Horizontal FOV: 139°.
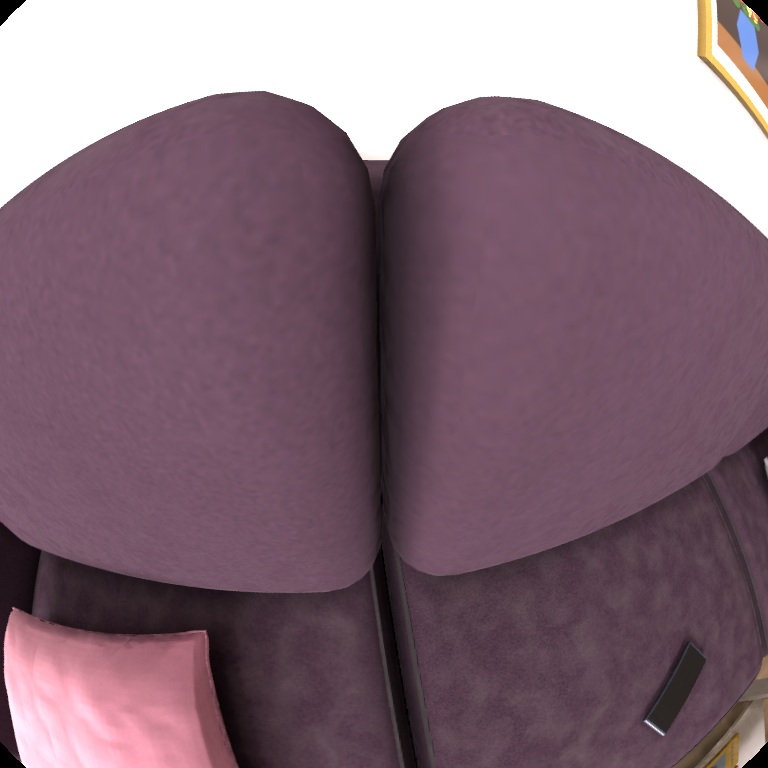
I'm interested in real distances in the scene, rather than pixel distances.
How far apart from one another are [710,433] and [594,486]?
8.90 inches

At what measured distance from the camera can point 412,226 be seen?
0.408 ft

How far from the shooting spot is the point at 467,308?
0.411 ft

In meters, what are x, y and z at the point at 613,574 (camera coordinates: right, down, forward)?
(0.339, 0.281, 0.320)

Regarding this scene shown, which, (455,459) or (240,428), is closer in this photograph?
(240,428)

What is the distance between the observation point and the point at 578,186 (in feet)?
0.282

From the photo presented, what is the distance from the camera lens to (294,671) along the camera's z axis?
0.835 ft

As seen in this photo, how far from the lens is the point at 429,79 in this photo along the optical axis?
245mm

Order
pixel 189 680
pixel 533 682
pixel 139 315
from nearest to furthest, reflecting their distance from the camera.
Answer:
pixel 139 315 → pixel 189 680 → pixel 533 682

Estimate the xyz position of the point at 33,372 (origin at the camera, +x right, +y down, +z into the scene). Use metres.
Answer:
(-0.178, -0.006, 0.089)

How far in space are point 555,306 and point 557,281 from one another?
11 millimetres

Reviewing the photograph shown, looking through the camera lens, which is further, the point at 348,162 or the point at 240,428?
the point at 240,428

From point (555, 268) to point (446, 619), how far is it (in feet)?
1.282

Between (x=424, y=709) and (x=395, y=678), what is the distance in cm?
5.8

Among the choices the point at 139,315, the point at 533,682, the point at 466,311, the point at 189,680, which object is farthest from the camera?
the point at 533,682

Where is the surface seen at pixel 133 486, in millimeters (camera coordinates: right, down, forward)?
(-155, 64, 146)

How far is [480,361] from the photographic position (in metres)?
0.136

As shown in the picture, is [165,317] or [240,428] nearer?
[165,317]

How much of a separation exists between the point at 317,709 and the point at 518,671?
24.5 cm

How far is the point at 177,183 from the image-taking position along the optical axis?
7.1cm

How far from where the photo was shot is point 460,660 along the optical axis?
0.268 m

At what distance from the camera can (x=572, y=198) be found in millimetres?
88

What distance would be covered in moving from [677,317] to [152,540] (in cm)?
40.3
